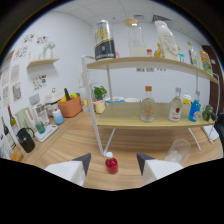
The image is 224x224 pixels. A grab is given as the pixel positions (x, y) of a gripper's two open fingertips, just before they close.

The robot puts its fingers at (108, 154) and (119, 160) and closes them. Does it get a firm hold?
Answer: No

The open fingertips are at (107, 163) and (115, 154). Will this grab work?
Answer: No

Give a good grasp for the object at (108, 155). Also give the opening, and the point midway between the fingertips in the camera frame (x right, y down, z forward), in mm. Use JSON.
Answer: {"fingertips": [[105, 157], [116, 163]], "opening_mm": 39, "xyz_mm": [-3, 140, 230]}

